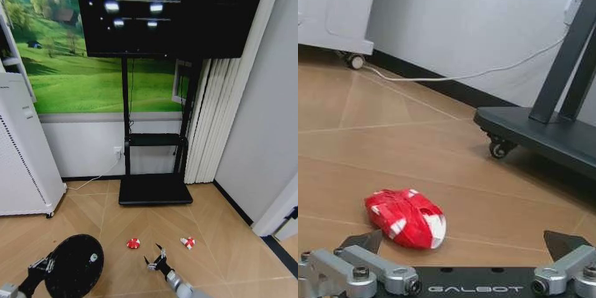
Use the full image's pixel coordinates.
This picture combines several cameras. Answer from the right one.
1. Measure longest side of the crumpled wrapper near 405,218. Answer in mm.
~84 millimetres
